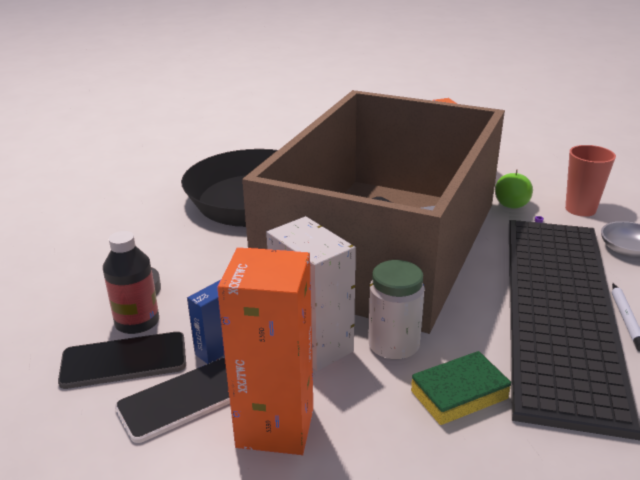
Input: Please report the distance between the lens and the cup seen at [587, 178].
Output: 107.6cm
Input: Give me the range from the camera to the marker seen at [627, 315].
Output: 86.7cm
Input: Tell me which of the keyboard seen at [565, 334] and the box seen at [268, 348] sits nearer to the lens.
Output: The box
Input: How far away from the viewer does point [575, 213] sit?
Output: 112.0cm
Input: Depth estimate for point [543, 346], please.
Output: 81.1cm
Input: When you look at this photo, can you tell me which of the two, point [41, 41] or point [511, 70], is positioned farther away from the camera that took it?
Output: Point [41, 41]
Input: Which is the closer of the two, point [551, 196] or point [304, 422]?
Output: Point [304, 422]
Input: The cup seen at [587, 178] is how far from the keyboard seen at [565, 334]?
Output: 34.6cm
